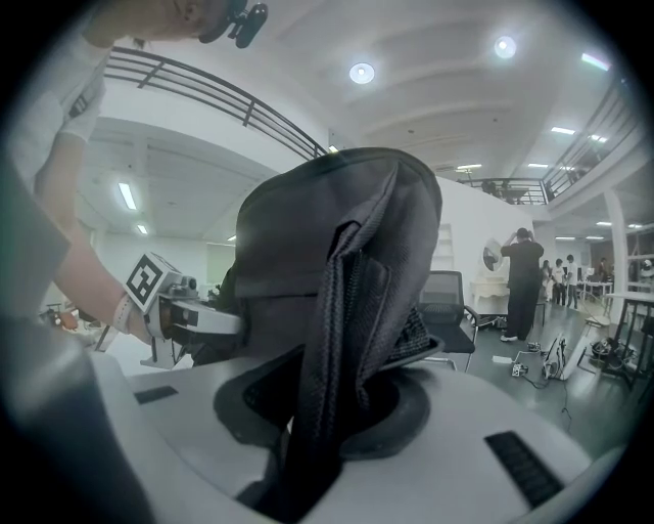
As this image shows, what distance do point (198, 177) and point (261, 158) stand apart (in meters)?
1.252

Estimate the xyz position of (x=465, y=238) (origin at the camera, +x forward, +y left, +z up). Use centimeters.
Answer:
(225.8, -253.8, 48.0)

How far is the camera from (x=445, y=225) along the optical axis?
8.130 ft

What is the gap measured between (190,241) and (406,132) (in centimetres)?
845.5

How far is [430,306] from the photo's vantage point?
1.249m

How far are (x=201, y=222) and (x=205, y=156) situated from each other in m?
2.556

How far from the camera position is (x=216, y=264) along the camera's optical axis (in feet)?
16.403

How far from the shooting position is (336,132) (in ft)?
11.391

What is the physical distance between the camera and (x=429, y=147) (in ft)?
14.488

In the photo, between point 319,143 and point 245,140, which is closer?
point 245,140

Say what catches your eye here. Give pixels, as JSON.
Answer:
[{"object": "black webbing strap", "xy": [332, 348]}]

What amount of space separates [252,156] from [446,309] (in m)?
2.657

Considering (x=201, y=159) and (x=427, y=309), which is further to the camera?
(x=201, y=159)

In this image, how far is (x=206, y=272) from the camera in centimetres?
473.7

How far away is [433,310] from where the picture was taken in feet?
4.005

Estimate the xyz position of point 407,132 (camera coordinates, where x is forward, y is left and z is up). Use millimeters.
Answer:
(4055, -2792, 4659)

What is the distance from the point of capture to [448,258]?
244.2 cm

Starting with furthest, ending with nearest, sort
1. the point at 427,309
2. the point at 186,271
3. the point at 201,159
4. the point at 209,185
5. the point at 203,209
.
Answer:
the point at 186,271
the point at 203,209
the point at 209,185
the point at 201,159
the point at 427,309
